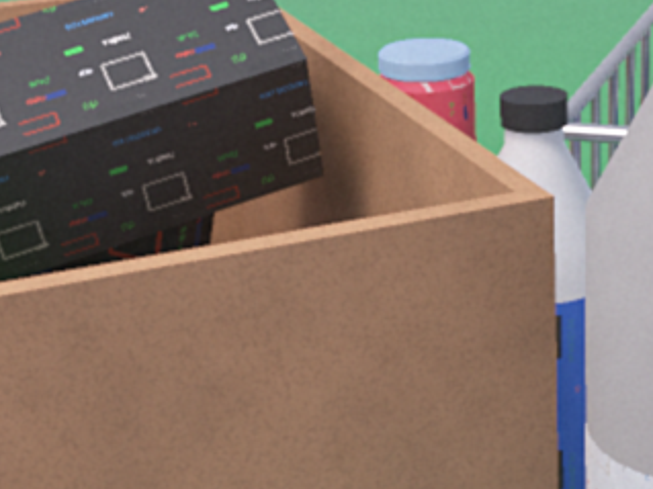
> how far is the spot at pixel (586, 113) from the box at (58, 131) in real life
Answer in inches.
31.5 in
> Give me the direct distance from the spot at pixel (142, 207) to the spot at pixel (183, 262). Answer in inches.
6.9 in
> How far does the spot at pixel (295, 91) sit from the spot at pixel (31, 244) (inches)?
4.9 in
> Quick one: depth of the box at (58, 131) (inches)?
26.8 in
> Looking at this photo, what's the depth of the spot at pixel (586, 113) (inches)?
55.5 in
> What's the depth to the spot at pixel (183, 262) (inches)?
21.7 in
> Tell me how far it is between the spot at pixel (285, 457) and the spot at pixel (604, 352). Answer in inches.
4.8 in
